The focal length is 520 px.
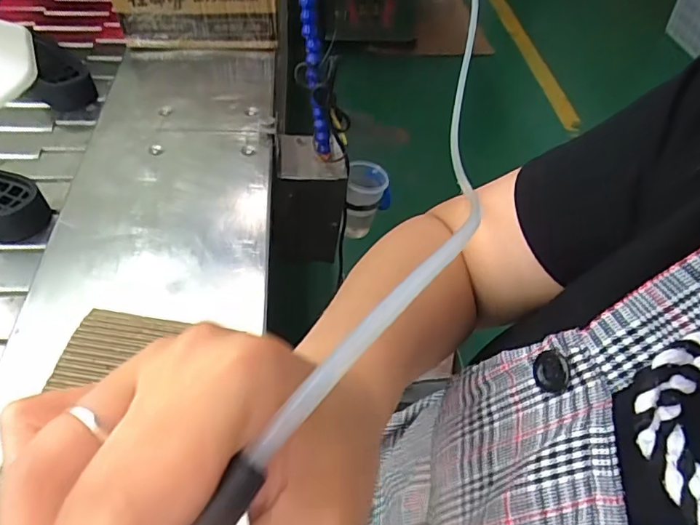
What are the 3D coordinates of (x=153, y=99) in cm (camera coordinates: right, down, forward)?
(-28.9, -24.0, 75.5)

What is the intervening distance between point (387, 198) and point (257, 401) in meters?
0.763

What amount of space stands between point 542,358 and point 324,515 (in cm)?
14.6

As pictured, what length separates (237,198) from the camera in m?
0.647

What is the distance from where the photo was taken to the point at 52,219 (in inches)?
26.16

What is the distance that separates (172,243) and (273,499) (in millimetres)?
512

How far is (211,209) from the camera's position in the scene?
62.9 centimetres

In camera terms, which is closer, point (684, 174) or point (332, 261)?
point (684, 174)

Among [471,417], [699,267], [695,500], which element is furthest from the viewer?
[471,417]

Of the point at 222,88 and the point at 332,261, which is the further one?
the point at 332,261

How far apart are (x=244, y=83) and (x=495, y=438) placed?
74.6 cm

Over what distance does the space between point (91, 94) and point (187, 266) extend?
0.407 metres

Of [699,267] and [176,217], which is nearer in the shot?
[699,267]

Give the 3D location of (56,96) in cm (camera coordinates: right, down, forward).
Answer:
(-45.5, -25.7, 79.8)

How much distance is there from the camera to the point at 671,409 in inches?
7.18

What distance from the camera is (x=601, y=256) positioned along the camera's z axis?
0.780ft

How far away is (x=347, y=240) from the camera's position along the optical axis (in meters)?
0.921

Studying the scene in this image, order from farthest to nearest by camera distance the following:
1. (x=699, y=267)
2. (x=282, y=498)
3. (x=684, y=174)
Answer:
(x=684, y=174) → (x=699, y=267) → (x=282, y=498)

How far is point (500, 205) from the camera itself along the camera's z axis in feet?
1.025

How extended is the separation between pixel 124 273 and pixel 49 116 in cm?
38.0

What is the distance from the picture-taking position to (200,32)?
2.750ft

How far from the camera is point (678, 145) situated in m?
0.233

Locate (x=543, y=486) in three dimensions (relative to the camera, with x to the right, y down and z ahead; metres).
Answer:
(0.081, 0.095, 0.217)
